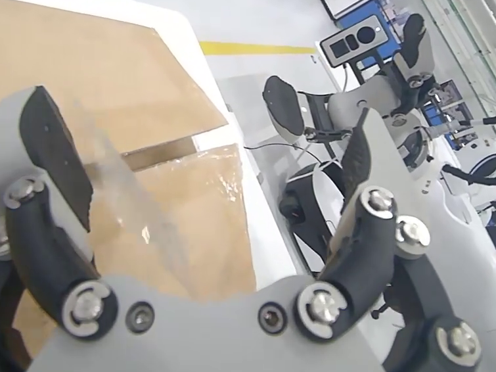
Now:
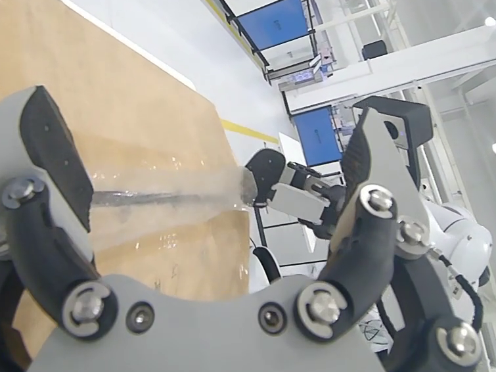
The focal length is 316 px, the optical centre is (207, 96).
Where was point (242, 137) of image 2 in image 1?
[284, 57]
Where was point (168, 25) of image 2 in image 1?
out of view
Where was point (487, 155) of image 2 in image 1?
out of view
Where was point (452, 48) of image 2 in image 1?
out of view
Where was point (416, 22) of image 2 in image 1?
out of view
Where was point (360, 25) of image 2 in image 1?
out of view
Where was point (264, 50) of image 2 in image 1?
out of view
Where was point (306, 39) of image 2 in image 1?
out of view
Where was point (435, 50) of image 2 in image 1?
out of view
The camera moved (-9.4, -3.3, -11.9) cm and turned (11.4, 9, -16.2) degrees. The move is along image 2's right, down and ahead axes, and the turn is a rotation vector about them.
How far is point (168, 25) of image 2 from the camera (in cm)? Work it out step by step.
Same point in image 1: out of view, so can't triangulate
Depth by eye ≈ 248.3 cm
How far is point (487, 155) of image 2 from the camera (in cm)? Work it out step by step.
Same point in image 1: out of view, so can't triangulate
Depth by eye ≈ 759.0 cm
